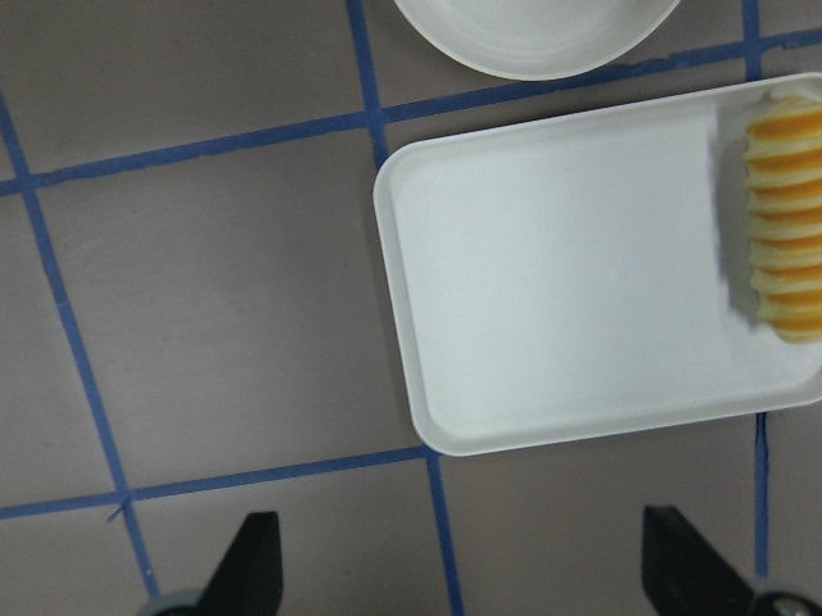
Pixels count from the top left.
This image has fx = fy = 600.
After the wrist spins the camera 360 degrees about its viewing axis, where does the bread at (x=782, y=218) appear, left or right?

right

If the bread at (x=782, y=218) gets towed away from the middle of the image, which side goes first, left or right?

right

